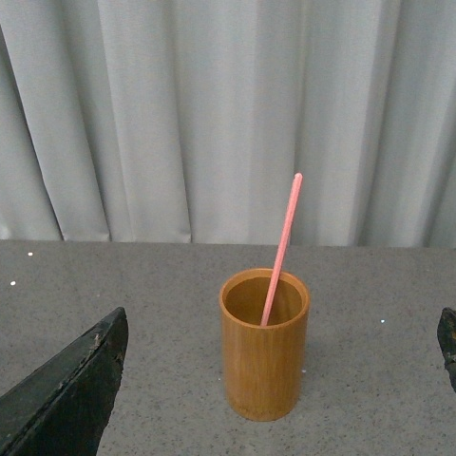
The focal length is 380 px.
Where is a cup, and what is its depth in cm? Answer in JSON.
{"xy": [261, 355], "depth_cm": 32.5}
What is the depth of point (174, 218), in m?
0.632
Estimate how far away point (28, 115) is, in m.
0.526
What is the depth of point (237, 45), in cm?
49.6
